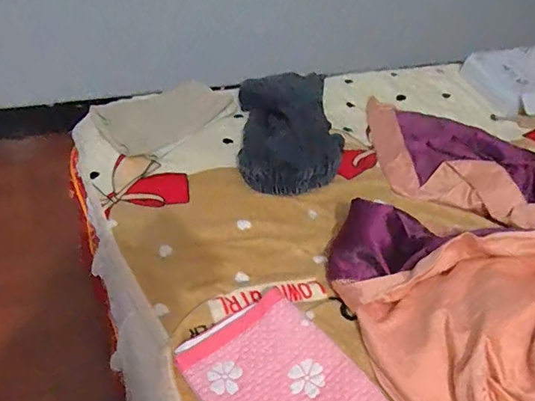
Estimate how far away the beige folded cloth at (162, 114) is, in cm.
103.4
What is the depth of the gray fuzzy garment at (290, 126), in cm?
97.5
